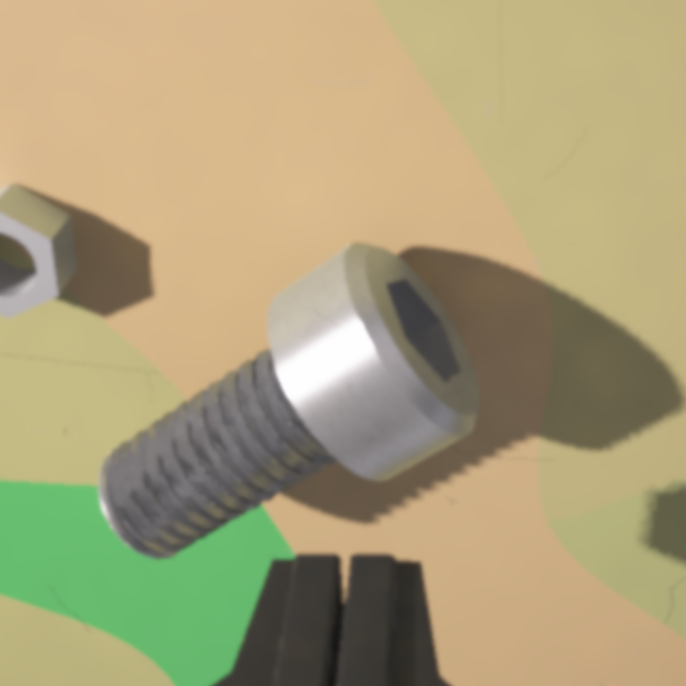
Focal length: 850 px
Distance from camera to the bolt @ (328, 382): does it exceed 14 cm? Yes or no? No
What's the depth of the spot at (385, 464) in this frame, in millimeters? Its depth is about 114 mm.
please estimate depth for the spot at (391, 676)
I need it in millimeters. Approximately 91 mm.
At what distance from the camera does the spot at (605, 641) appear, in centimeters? That's 18 cm.
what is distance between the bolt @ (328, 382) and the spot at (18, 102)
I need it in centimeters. Approximately 6 cm.
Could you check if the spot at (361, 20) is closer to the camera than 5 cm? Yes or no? No
